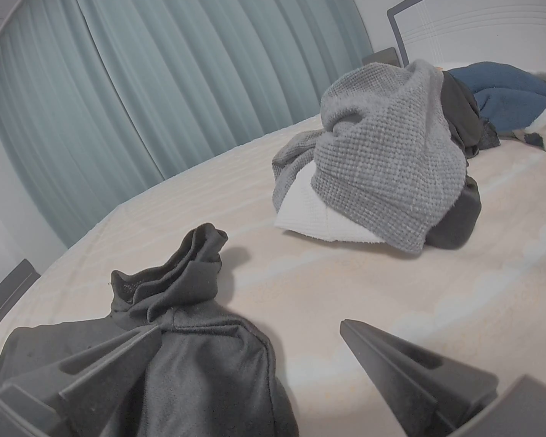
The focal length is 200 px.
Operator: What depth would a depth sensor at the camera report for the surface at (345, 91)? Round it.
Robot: 17 centimetres
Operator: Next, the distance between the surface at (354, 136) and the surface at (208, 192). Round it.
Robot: 35 centimetres
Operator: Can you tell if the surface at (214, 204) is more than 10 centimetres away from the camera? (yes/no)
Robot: yes
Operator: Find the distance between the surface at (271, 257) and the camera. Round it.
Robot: 16 centimetres
